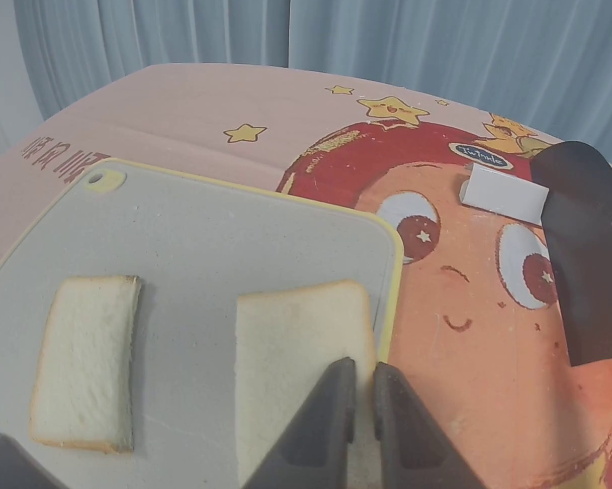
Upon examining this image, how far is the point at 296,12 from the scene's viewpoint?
64.7cm

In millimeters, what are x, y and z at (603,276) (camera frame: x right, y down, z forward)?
(133, 17, 70)

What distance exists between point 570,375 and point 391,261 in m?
0.109

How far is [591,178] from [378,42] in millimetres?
828

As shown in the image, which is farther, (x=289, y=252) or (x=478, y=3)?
(x=478, y=3)

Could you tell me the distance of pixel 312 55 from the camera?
755 millimetres

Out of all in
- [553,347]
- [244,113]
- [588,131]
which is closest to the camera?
[553,347]

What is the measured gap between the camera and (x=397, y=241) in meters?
0.133

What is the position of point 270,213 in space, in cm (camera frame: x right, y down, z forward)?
(-2.1, -1.7, 15.1)

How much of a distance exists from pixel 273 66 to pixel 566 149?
3.169ft

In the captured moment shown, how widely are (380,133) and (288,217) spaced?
0.136 m

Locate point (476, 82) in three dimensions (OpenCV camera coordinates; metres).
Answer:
(0.485, -0.494, 0.584)

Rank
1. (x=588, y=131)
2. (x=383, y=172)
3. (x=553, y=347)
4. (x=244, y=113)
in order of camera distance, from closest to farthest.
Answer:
1. (x=553, y=347)
2. (x=383, y=172)
3. (x=244, y=113)
4. (x=588, y=131)

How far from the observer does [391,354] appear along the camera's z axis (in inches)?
3.84

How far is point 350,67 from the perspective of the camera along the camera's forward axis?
2.424 feet

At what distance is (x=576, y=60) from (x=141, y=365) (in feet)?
3.397

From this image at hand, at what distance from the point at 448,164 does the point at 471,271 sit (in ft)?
0.357

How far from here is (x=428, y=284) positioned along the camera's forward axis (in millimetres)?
117

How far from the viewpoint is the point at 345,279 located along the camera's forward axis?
11.6cm

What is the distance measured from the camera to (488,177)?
13.8cm

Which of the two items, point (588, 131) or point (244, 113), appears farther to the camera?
point (588, 131)

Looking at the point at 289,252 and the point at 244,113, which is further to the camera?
the point at 244,113

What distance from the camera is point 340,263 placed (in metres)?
0.125
